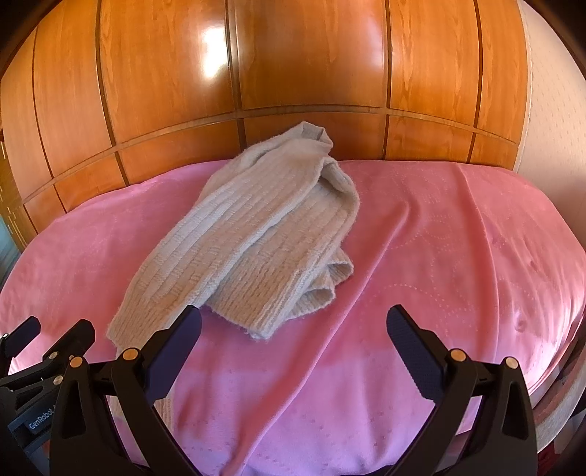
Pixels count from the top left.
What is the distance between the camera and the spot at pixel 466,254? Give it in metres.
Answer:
I'd estimate 0.243 m.
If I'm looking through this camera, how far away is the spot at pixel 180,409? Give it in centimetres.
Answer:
Estimated at 13.7 cm.
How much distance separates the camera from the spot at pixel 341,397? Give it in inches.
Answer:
About 5.7 in.
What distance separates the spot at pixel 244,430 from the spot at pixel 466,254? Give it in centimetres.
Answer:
It comes to 32.5 cm.
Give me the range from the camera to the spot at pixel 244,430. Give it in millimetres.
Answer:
Its depth is about 129 mm.
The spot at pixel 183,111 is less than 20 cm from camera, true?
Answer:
No.
